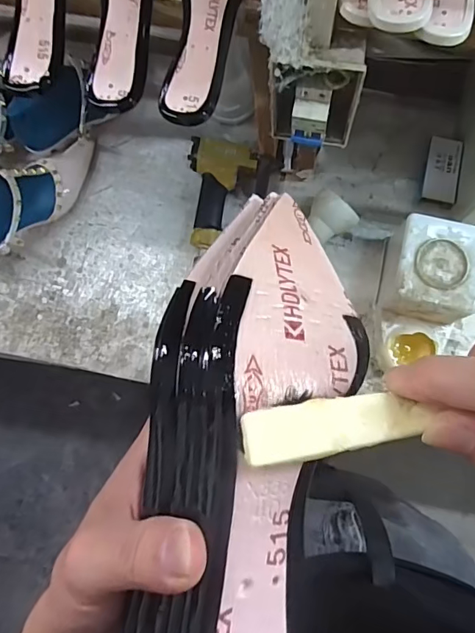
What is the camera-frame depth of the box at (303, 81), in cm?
46.6
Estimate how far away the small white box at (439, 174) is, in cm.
70.4
